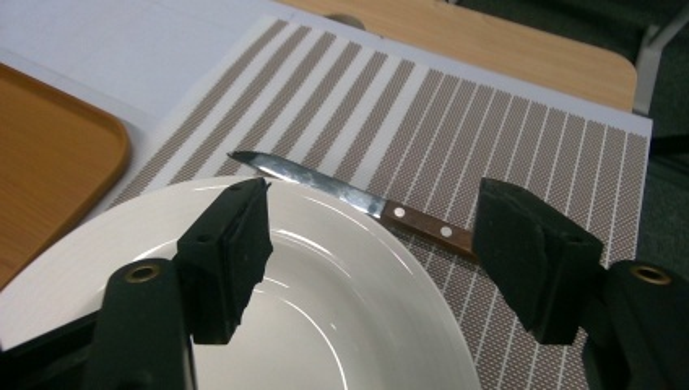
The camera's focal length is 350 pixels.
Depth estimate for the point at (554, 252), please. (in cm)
Approximately 7.1cm

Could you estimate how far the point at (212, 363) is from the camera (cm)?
Approximately 16.6cm

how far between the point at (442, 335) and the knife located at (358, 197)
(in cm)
Approximately 9.4cm

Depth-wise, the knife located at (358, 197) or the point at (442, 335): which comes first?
The point at (442, 335)

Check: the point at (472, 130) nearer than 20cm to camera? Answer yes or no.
No

